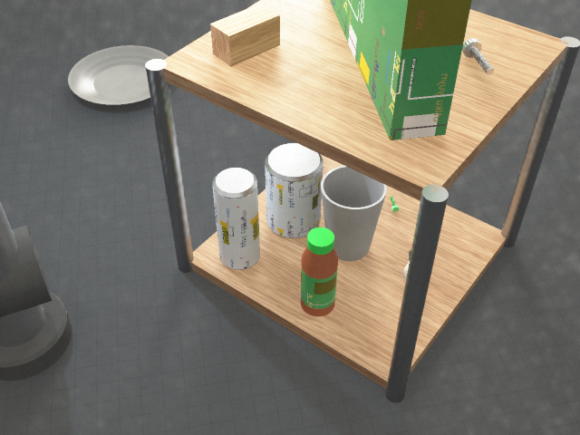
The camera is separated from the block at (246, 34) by 27.8 inches.
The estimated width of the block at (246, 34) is 1.8 inches.
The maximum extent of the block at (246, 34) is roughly 2.9 inches.
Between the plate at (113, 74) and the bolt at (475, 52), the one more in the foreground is the bolt.
